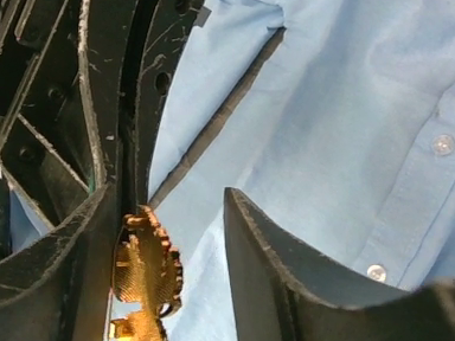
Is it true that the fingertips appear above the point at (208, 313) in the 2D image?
Yes.
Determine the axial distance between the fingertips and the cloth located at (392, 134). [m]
That'd be 0.108 m.
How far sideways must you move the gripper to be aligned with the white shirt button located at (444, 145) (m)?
Around 0.156 m right.
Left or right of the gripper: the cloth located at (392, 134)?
Confirmed: right.
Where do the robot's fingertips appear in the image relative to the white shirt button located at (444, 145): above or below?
The robot's fingertips appear below the white shirt button located at (444, 145) in the image.
